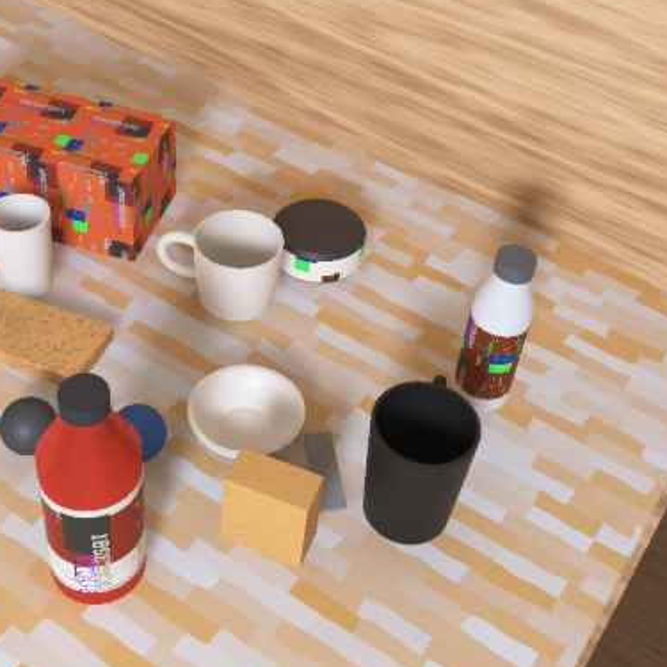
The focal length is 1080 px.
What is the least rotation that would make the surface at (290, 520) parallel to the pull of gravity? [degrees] 0
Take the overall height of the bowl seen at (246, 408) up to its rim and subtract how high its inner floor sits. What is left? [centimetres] 2
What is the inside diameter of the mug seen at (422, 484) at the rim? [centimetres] 7
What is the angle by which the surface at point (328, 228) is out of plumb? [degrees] 90
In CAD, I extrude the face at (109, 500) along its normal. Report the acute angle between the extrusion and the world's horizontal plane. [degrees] 0
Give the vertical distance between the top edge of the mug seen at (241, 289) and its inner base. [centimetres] 6
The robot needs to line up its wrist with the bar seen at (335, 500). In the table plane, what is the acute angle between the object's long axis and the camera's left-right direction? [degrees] 80
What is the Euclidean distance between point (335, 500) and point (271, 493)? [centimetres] 9
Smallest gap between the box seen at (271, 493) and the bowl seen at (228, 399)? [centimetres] 2
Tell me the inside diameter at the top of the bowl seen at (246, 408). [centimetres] 8
